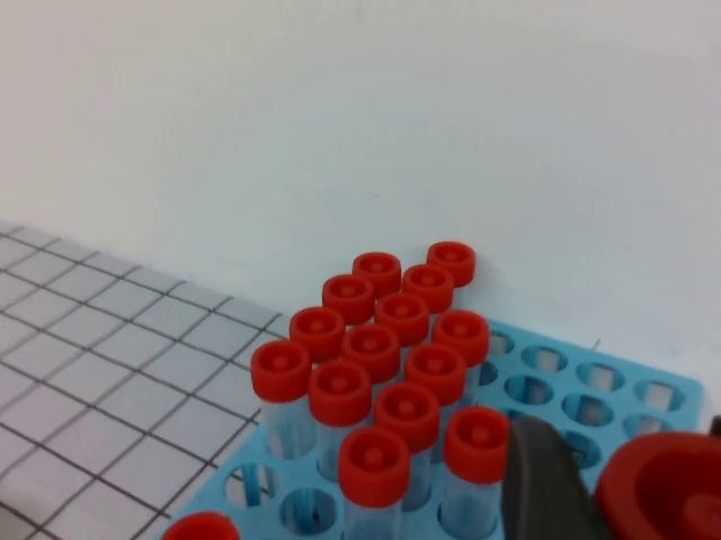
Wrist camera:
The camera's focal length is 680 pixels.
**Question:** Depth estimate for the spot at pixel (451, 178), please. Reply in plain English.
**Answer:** From the viewpoint of this photo, the spot at pixel (451, 178) is 38.4 cm away.

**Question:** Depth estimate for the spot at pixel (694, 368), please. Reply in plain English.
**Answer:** From the viewpoint of this photo, the spot at pixel (694, 368) is 37.4 cm away.

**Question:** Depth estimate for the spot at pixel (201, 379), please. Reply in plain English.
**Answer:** From the viewpoint of this photo, the spot at pixel (201, 379) is 45.9 cm away.

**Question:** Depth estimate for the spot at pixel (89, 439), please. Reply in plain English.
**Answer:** From the viewpoint of this photo, the spot at pixel (89, 439) is 42.0 cm away.

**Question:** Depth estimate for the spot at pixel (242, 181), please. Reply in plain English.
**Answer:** From the viewpoint of this photo, the spot at pixel (242, 181) is 45.9 cm away.

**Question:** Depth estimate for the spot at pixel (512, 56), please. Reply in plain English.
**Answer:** From the viewpoint of this photo, the spot at pixel (512, 56) is 33.7 cm away.

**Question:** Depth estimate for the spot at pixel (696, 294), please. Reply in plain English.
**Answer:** Looking through the camera, the spot at pixel (696, 294) is about 35.3 cm away.

